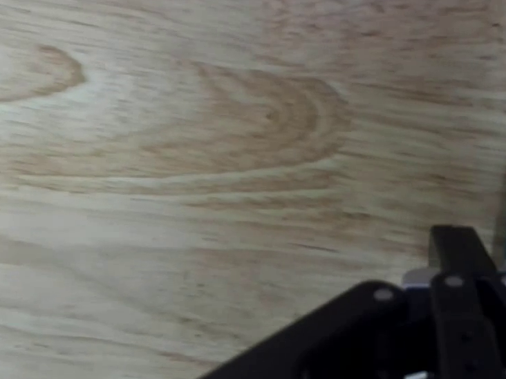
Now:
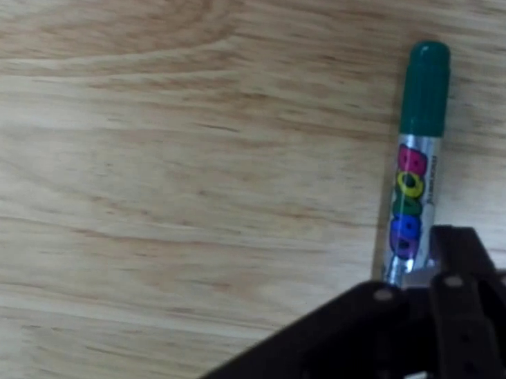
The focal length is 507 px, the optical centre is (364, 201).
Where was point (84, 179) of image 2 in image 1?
[174, 300]
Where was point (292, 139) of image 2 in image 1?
[396, 261]
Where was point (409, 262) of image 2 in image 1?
out of view
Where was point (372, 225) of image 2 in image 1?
hidden
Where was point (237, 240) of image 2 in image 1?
hidden
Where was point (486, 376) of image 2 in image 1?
on the gripper
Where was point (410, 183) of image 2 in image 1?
out of view
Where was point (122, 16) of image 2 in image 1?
[224, 134]
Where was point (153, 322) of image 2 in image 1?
out of view
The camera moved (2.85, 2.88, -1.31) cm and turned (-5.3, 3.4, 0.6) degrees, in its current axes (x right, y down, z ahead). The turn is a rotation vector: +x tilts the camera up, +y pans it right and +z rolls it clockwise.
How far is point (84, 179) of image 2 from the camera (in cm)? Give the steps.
Same point in image 1: (174, 300)
Lens distortion: small
With the camera's turn undone = (174, 300) rotated by (5.3, -3.4, -0.6) degrees = (143, 256)
Shift in y = 256 - 179 = 77 px
Pixels from centre = 256 - 201 = 55 px
Depth = (focal length · move down - pixels from centre · move ahead) / shift = (507 · 2.88 - 55 · (-1.31)) / 77 = (1460.16 - (-72.05)) / 77 = 1532.21 / 77 = 19.9 cm
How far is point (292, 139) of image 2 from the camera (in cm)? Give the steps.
Same point in image 1: (396, 261)
Lens distortion: small
With the camera's turn undone = (396, 261) rotated by (5.3, -3.4, -0.6) degrees = (366, 214)
Shift in y = 214 - 139 = 75 px
Pixels from centre = 214 - 201 = 13 px
Depth = (focal length · move down - pixels from centre · move ahead) / shift = (507 · 2.88 - 13 · (-1.31)) / 75 = (1460.16 - (-17.03)) / 75 = 1477.19 / 75 = 19.7 cm
